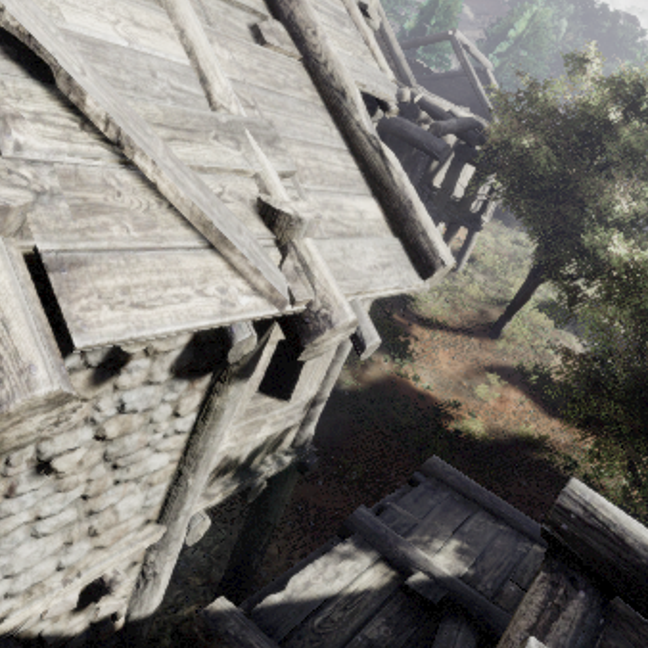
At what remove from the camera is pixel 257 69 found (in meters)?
6.33

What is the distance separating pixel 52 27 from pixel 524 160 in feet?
42.5

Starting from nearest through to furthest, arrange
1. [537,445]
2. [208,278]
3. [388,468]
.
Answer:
[208,278] → [388,468] → [537,445]

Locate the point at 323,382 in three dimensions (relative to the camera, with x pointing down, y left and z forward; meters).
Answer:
(0.68, -0.04, 7.77)

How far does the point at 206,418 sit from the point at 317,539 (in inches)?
275

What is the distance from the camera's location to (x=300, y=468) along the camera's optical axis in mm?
8334

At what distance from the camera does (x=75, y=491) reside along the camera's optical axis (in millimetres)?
5059

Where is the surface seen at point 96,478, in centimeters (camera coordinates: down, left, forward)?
(115, 170, 517)

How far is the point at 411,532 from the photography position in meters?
8.06

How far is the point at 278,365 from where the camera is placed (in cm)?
727

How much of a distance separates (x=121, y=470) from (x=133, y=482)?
0.25 m

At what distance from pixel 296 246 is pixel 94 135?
1.69 m

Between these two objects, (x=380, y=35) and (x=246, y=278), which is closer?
(x=246, y=278)

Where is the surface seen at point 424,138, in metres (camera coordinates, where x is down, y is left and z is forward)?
(-5.27, -2.90, 16.65)

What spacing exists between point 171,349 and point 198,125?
5.90 feet

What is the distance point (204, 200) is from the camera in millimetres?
4542

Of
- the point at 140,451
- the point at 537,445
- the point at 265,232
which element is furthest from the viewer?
the point at 537,445

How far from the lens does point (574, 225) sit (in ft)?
54.3

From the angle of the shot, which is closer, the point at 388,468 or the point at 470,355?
the point at 388,468

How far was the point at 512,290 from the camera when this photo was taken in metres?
22.8

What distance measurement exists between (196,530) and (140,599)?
773 millimetres

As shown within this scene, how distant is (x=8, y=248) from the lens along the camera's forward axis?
3.24 metres
